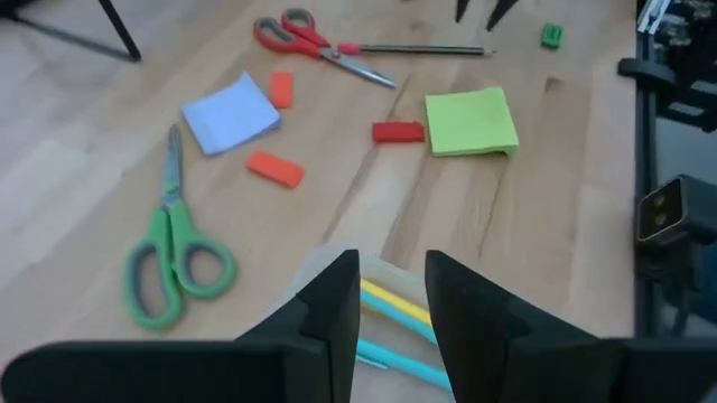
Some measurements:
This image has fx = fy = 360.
Of the two ends of the x-interval covering the yellow pencil at (409, 308) and the red scissors at (289, 37), which, right or left, is set by the red scissors at (289, 37)? left
To drag a cursor across this photo from the yellow pencil at (409, 308) to the red scissors at (289, 37), which way would you move the mouse, right or left? left
Sorting the red scissors at (289, 37) and the teal pen at (376, 356) by pixel row counted from the top, largest first, which ends up first in the list: the teal pen at (376, 356) or the red scissors at (289, 37)? the teal pen
If the photo is cropped starting at the upper edge, would the red scissors at (289, 37) be removed before the yellow pencil at (409, 308)? yes
